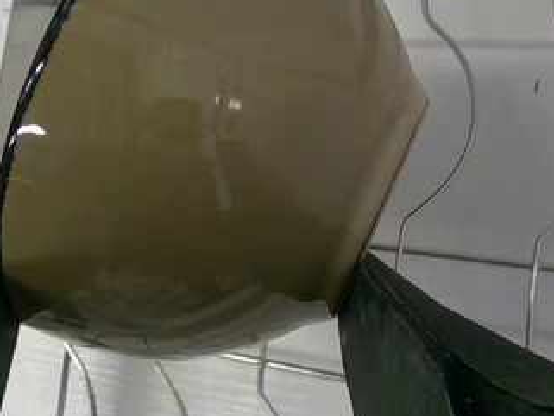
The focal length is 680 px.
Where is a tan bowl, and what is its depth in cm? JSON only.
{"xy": [225, 100], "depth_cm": 10.7}
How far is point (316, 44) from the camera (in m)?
0.113
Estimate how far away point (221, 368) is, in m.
0.269
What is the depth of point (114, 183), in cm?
10.9
